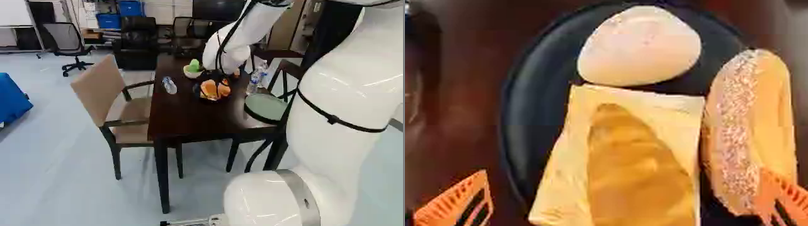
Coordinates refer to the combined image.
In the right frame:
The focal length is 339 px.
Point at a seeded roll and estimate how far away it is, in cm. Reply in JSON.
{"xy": [750, 130], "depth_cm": 24.6}
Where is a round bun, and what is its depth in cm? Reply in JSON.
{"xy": [638, 46], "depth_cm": 28.4}
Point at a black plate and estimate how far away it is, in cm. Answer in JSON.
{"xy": [520, 114], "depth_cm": 29.5}
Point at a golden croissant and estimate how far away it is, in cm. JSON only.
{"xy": [641, 212], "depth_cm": 19.7}
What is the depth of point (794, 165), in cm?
24.5
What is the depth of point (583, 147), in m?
0.253
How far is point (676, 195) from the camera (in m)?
0.204
